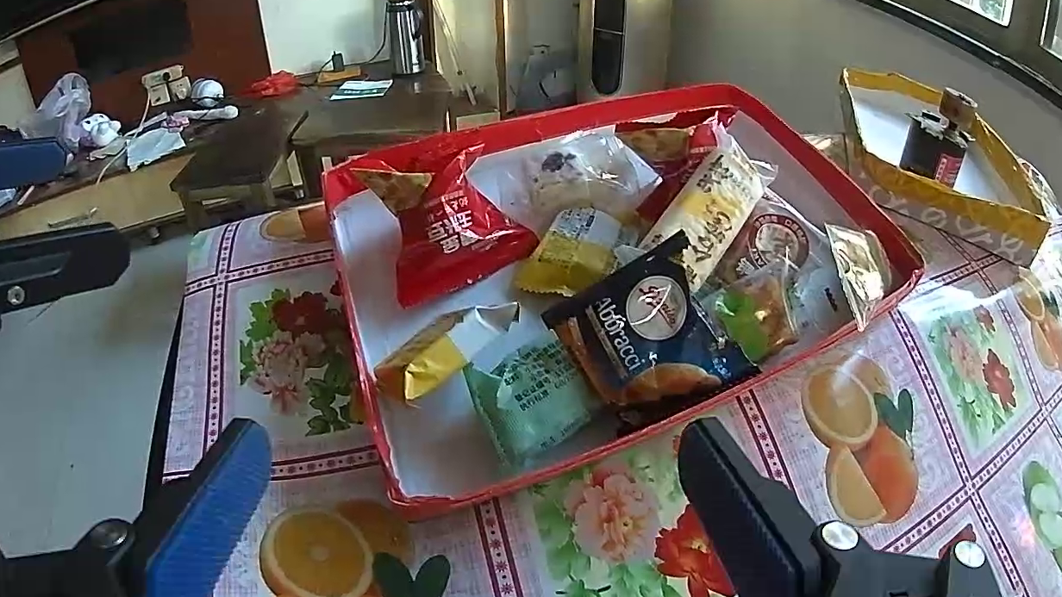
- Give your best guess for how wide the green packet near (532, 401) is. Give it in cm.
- 4.2cm
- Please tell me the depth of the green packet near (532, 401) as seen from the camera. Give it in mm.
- 194mm
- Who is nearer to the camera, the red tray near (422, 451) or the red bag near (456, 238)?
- The red tray
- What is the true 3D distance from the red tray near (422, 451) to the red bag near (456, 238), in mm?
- 100mm
